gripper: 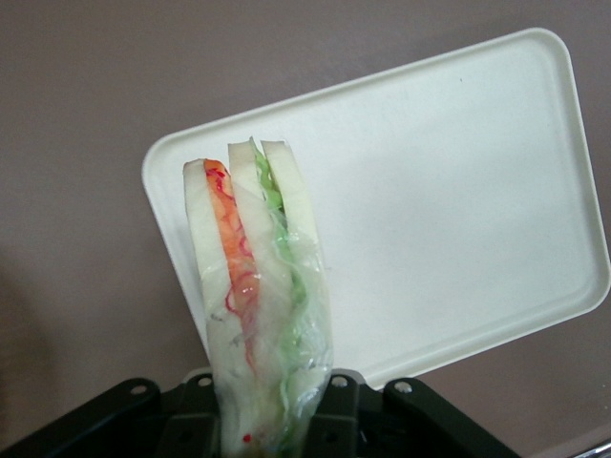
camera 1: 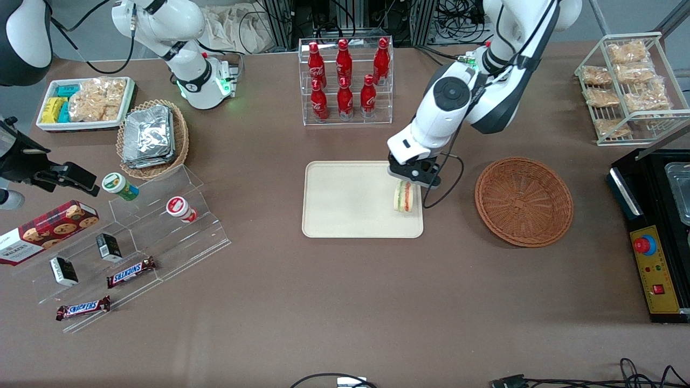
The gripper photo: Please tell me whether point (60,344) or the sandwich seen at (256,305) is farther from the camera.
Point (60,344).
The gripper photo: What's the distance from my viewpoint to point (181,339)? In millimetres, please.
323 millimetres.
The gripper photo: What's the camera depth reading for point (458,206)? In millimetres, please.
337 millimetres.
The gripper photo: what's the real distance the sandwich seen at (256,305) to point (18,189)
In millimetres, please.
286 millimetres.
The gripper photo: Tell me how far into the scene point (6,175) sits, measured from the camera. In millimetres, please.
293 millimetres.
